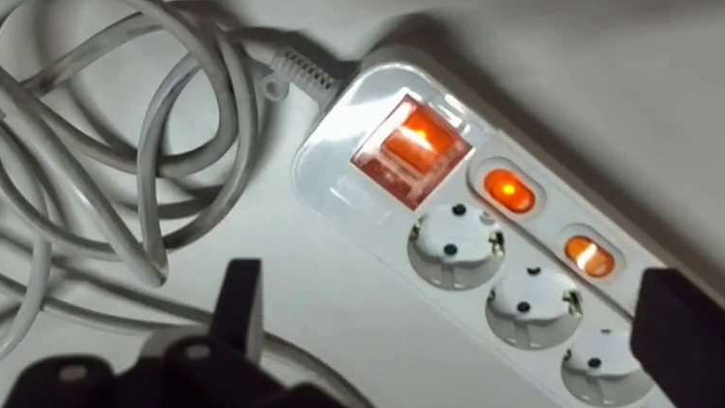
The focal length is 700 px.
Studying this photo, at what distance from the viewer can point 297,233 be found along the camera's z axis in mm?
328

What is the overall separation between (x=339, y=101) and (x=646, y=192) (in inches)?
5.48

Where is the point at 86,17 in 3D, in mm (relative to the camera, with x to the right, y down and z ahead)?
(-119, -80, 297)

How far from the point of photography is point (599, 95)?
11.45 inches

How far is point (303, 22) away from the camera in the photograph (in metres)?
0.289

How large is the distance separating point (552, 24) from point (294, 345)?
0.635ft

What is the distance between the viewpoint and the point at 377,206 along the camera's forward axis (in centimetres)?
27.9

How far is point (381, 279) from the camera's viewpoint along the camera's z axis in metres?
0.334

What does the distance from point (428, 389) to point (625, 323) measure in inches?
4.39

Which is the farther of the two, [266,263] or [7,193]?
[266,263]

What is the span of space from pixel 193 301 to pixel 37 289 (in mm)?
74

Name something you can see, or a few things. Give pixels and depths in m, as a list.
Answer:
- following small switch (590, 255): 0.280 m
- large red switch (420, 136): 0.266 m

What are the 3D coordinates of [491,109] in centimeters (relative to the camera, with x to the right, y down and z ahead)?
(5.0, -3.7, 27.6)

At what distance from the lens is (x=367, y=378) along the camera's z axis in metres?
0.358

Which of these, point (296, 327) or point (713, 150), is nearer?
point (713, 150)

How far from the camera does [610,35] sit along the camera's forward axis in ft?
0.924

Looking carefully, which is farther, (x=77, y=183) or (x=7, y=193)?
(x=7, y=193)

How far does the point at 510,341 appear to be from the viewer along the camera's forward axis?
0.299m
